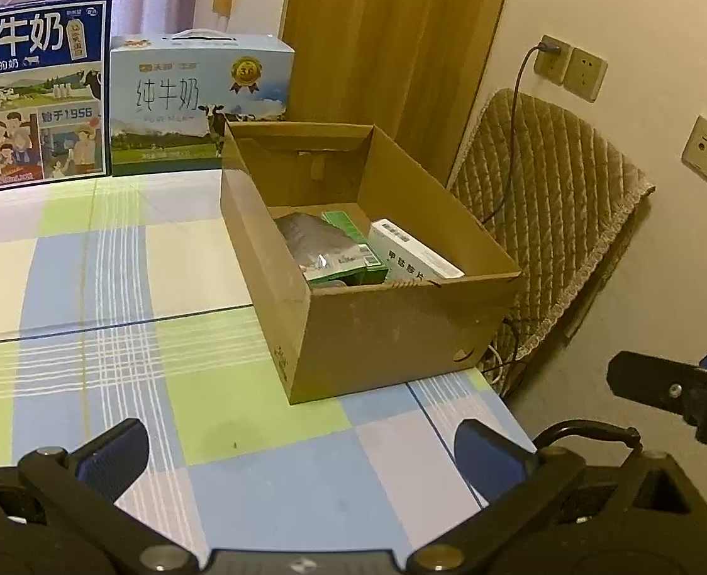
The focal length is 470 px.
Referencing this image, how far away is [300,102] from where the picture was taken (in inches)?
33.62

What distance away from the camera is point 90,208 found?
0.566 m

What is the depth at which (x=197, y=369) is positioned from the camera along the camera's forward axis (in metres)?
0.412

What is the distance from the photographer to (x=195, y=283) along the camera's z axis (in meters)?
0.502

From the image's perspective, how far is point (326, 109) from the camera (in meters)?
0.890

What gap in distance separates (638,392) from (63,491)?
193 mm

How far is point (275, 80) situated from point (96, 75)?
26.6 cm

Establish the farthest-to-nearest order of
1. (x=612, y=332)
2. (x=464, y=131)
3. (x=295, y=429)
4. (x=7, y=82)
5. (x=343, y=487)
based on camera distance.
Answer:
(x=464, y=131) > (x=612, y=332) > (x=7, y=82) > (x=295, y=429) > (x=343, y=487)

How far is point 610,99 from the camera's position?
29.28 inches

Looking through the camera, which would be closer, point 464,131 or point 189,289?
point 189,289

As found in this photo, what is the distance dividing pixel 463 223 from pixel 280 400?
0.861 ft

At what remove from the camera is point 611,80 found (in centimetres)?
73.2

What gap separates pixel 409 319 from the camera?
389 mm

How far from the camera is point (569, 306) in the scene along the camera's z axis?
80.8 centimetres

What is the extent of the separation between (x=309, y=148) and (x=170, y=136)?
0.715ft

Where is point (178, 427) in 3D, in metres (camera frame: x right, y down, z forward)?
(-0.144, 0.116, 0.359)

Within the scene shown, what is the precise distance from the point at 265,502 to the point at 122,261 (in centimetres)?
33.1

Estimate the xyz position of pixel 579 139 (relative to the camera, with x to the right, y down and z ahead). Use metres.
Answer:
(0.426, -0.276, 0.776)

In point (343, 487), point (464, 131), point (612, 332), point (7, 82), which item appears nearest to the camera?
point (343, 487)

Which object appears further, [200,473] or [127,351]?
[127,351]

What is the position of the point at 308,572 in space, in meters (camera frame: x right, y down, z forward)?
(-0.005, 0.039, 0.056)

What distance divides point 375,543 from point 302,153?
0.485m

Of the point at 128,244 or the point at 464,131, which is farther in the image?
the point at 464,131
